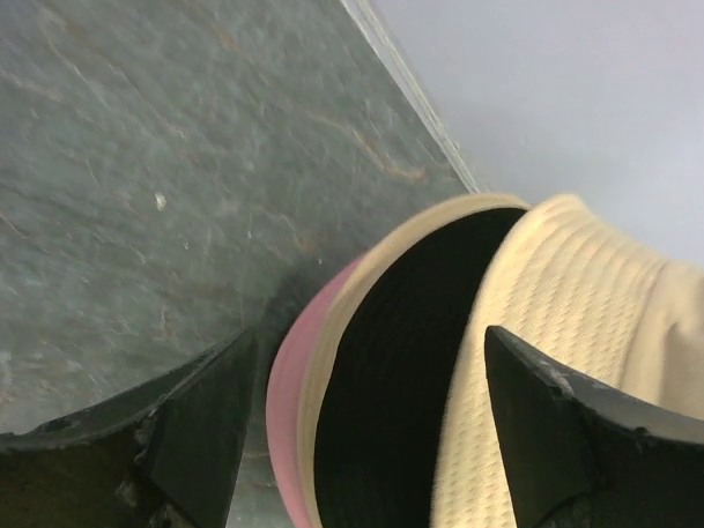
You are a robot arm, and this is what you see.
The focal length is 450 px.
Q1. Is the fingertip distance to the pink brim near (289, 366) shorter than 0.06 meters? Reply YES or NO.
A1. NO

